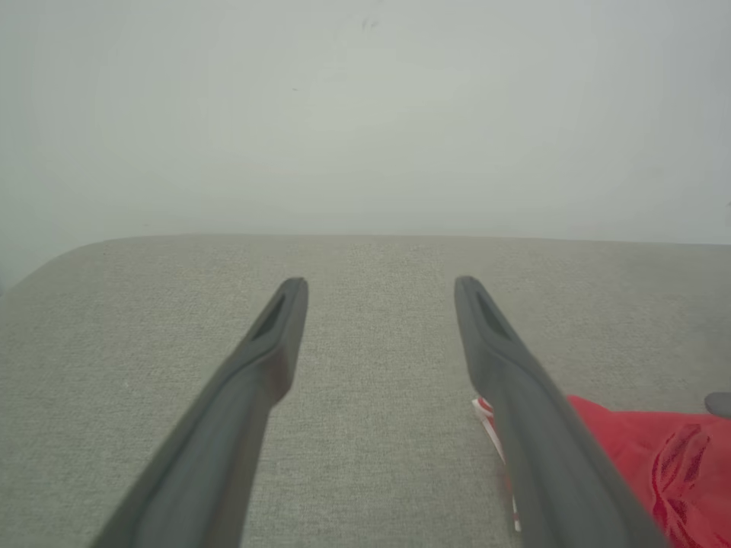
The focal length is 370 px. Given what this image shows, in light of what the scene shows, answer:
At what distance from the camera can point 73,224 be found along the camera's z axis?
0.69 metres

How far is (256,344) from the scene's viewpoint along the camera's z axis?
8.2cm

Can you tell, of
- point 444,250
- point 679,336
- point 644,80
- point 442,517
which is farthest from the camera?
point 644,80

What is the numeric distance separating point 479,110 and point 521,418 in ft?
1.97

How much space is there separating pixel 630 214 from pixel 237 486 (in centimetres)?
81.7

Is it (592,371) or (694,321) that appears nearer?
(592,371)

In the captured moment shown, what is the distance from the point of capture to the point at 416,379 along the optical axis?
289mm

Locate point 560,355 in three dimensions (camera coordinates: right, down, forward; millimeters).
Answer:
(164, 68, 308)

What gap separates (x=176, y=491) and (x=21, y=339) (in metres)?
0.39

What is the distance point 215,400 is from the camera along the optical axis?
0.227ft

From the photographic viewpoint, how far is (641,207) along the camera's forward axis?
66.5 cm

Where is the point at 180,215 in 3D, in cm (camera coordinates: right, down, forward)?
(-32.1, -10.4, 67.3)

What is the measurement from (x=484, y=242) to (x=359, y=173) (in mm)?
252

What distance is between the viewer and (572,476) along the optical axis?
0.183 feet

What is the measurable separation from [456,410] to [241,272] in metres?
0.27

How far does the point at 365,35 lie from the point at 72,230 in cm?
60.6

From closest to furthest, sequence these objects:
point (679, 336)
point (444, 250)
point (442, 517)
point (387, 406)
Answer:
point (442, 517), point (387, 406), point (679, 336), point (444, 250)

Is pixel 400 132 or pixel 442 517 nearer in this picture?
pixel 442 517

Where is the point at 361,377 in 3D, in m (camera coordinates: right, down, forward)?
(-0.003, 0.078, 0.292)

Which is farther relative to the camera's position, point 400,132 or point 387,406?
point 400,132

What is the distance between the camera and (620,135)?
59.4cm

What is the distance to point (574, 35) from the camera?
514 mm

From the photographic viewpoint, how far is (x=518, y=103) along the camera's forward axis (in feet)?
1.86
